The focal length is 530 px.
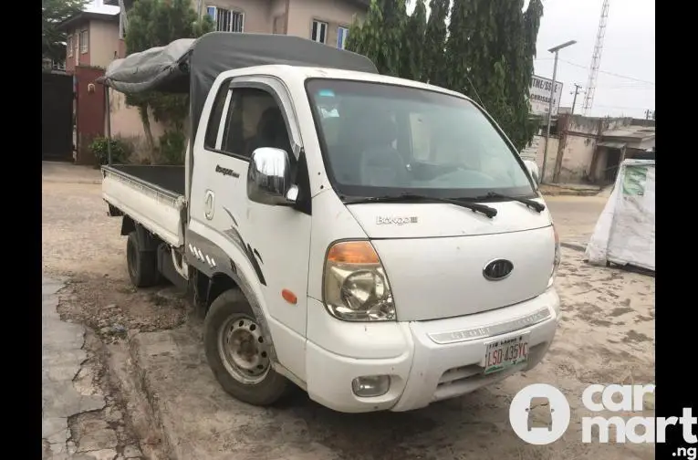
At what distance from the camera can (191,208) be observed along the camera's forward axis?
3781 mm

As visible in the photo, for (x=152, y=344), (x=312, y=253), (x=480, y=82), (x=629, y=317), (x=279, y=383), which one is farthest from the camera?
(x=480, y=82)

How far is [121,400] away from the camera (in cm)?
347

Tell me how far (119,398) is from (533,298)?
2.72m

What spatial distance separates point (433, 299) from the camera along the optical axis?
2.55 m

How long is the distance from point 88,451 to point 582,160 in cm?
2739

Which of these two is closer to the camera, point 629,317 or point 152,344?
point 152,344

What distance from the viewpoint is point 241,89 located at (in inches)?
135

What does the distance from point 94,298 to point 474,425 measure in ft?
12.8

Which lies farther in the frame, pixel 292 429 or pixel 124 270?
pixel 124 270

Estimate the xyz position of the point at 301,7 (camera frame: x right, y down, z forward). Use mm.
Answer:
(-1676, -7850, 18641)

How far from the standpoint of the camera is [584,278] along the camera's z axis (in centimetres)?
691

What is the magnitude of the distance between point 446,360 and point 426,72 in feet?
36.3

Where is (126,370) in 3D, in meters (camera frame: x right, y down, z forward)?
(-1.63, 1.03, 3.87)

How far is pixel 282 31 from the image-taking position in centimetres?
1897

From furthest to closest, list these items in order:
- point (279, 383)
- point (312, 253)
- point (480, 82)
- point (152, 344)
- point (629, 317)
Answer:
1. point (480, 82)
2. point (629, 317)
3. point (152, 344)
4. point (279, 383)
5. point (312, 253)

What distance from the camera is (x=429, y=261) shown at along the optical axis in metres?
2.52

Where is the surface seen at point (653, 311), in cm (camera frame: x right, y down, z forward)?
(333, 89, 577)

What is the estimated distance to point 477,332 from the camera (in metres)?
2.65

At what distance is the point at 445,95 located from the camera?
142 inches

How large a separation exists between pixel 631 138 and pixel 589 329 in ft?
79.6

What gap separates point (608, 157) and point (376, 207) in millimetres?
28854

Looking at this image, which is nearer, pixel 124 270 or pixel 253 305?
pixel 253 305
